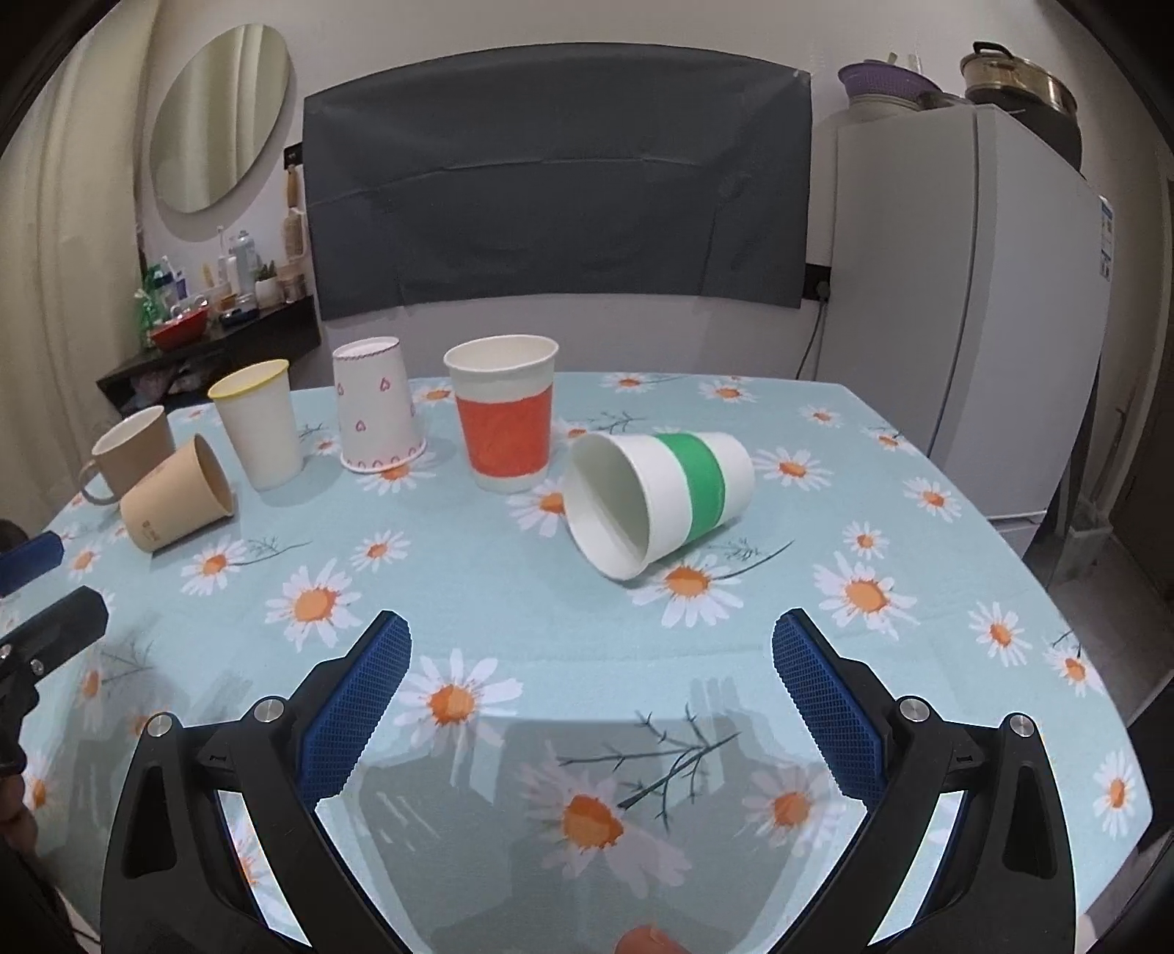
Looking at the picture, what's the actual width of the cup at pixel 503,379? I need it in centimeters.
~6 cm.
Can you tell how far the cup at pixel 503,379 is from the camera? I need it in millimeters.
~244 mm.
